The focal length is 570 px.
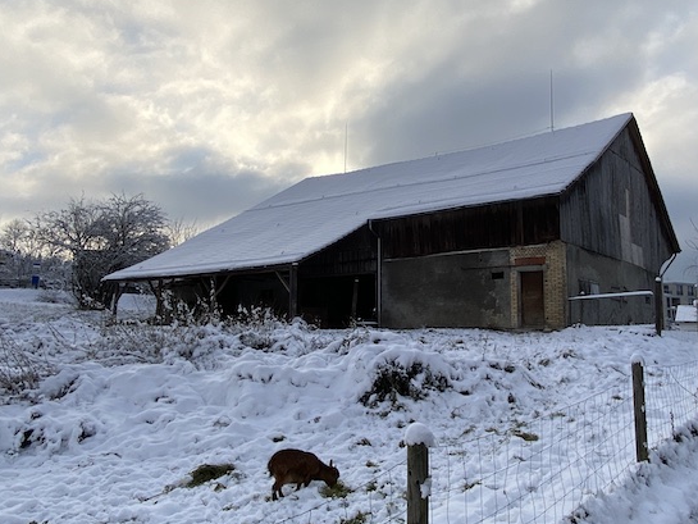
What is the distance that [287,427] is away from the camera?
24.0 feet

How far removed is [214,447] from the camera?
22.4 ft

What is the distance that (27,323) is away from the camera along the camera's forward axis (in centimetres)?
1901

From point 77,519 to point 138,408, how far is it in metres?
3.20

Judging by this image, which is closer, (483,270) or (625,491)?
(625,491)

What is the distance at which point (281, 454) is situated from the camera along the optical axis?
5415mm

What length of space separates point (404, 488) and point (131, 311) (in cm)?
2719

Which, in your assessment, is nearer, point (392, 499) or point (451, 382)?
point (392, 499)

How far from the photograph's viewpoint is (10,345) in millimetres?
9731

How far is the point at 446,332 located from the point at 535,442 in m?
9.92

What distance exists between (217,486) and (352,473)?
1333 millimetres

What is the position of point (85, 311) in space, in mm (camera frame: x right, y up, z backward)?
(-13284, -2527, -29797)

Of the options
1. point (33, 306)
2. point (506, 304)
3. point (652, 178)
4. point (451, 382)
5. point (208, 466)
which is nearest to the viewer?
point (208, 466)

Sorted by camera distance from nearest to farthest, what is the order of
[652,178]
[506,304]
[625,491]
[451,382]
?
[625,491] < [451,382] < [506,304] < [652,178]

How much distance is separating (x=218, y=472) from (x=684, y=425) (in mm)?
5399

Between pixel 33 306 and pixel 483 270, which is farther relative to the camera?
pixel 33 306

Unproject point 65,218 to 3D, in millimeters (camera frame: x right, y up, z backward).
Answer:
(-18072, 2790, -37872)

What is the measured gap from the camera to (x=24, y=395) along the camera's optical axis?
8213 millimetres

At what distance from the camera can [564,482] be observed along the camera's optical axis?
498 centimetres

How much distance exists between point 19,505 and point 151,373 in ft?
11.9

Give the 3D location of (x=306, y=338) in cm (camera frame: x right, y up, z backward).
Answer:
(-82, -151, -1135)

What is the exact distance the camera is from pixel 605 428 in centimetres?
686

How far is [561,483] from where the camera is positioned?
4.94m
